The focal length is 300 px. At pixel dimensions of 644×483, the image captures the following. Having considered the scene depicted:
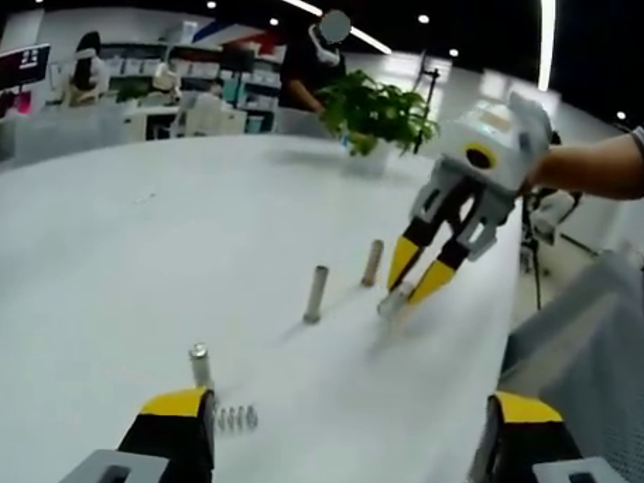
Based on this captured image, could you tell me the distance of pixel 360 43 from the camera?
4652mm

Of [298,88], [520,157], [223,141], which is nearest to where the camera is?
[520,157]

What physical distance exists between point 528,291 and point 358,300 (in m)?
2.431

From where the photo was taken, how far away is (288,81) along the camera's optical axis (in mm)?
1438

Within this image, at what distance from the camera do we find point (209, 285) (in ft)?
0.978

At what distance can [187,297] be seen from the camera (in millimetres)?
275

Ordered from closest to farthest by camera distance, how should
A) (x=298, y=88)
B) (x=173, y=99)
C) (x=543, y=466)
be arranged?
(x=543, y=466) → (x=298, y=88) → (x=173, y=99)

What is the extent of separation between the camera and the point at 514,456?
2.09 inches

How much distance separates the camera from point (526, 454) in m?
0.053

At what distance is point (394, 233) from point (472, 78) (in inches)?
193.33

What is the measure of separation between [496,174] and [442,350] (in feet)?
0.575

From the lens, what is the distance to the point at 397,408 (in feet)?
0.654

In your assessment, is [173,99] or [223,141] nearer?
[223,141]

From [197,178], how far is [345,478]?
617 mm

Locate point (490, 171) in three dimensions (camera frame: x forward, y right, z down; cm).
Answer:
(20.6, 13.1, -5.7)

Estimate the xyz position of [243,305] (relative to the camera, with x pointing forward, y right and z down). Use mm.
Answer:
(282, -78, 62)

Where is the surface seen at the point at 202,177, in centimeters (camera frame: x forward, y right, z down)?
(62.8, -27.0, -14.5)

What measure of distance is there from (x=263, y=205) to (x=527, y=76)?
16.437 ft

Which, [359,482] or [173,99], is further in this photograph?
[173,99]

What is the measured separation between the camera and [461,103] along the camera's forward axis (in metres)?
4.189

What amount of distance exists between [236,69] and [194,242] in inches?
146.68

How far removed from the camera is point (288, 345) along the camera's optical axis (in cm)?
24.7

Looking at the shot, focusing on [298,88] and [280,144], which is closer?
[280,144]
